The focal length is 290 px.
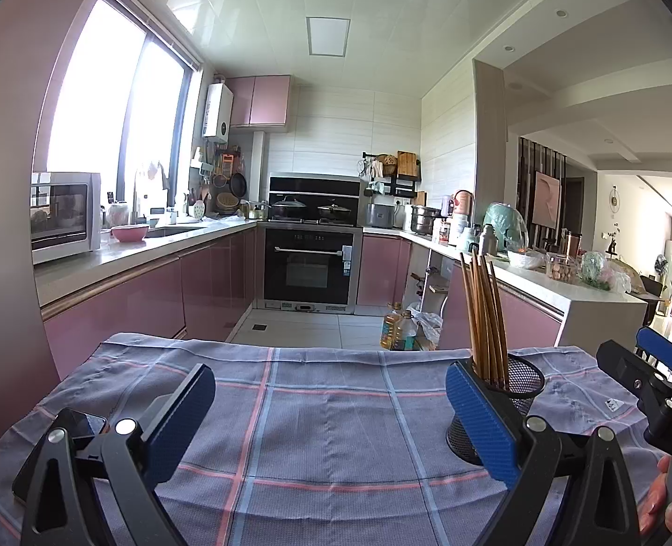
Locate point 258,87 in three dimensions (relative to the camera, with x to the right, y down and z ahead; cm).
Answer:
(-75.5, -186.0, 237.1)

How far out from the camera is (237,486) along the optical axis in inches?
7.44

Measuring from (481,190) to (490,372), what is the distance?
181.5cm

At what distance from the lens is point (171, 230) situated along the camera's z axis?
154.6 centimetres

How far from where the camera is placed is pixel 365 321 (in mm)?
2496

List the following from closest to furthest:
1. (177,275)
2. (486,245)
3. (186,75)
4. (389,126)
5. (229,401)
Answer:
(229,401), (177,275), (486,245), (186,75), (389,126)

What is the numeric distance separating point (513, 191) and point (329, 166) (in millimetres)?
2296

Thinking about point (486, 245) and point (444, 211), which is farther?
point (444, 211)

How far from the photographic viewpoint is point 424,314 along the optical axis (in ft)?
5.953

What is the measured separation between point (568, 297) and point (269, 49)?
258.2 centimetres

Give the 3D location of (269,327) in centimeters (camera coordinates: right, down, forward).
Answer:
(-52.6, 42.7, 222.0)

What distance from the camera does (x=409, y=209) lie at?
8.157ft

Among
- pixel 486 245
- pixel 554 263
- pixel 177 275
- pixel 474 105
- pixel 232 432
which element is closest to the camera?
pixel 232 432

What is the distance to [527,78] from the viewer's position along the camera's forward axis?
1.653m

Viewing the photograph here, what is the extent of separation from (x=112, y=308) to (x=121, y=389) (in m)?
0.487

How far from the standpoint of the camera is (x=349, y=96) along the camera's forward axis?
2.681m

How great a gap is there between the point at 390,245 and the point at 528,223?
2143 mm

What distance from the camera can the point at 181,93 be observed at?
6.135 ft

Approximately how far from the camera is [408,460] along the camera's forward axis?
0.241 meters

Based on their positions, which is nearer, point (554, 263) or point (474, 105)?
point (554, 263)

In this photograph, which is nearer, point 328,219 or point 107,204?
point 107,204

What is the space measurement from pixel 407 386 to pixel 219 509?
0.960 feet

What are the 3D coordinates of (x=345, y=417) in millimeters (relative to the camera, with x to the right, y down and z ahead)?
(12, 167, 304)
